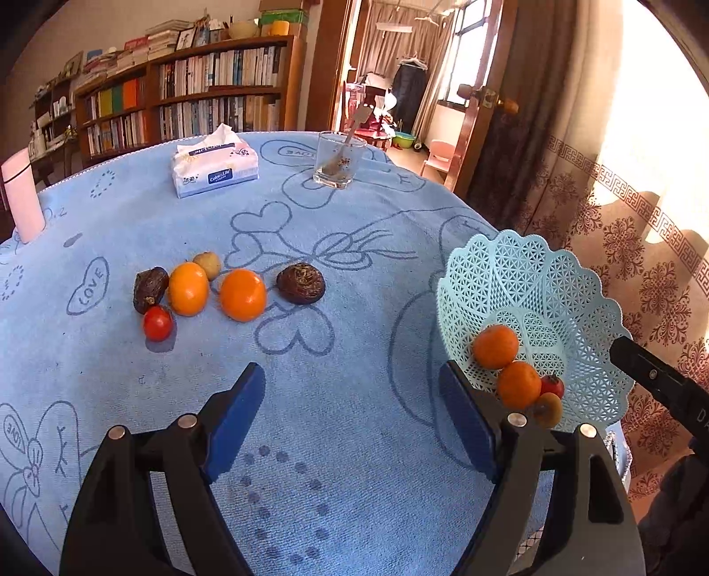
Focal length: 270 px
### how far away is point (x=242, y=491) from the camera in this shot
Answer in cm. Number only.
11.7

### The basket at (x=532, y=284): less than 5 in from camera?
No.

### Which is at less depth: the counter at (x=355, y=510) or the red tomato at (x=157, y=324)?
counter

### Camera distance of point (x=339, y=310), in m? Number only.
0.226

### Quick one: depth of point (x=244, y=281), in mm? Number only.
193

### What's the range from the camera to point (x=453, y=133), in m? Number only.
3.105

